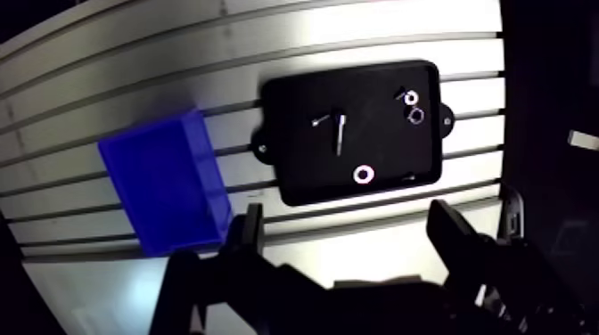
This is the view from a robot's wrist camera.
Q: Distance of point x=377, y=81 from the lens?
A: approximately 36.4 cm
Q: Please report the distance between the lens and point x=31, y=256.
A: approximately 47.5 cm
Q: Guess how far point x=312, y=38 is from the lens.
A: approximately 35.0 cm
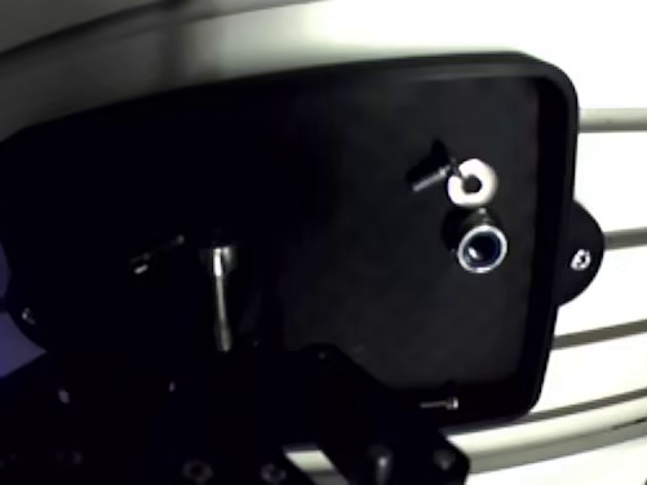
Q: Distance of point x=215, y=288 from the lens?
A: approximately 16.7 cm
Q: Please report the distance between the lens and point x=424, y=50.
A: approximately 14.4 cm
Q: Guess how far point x=461, y=196 is from the lens.
A: approximately 16.2 cm
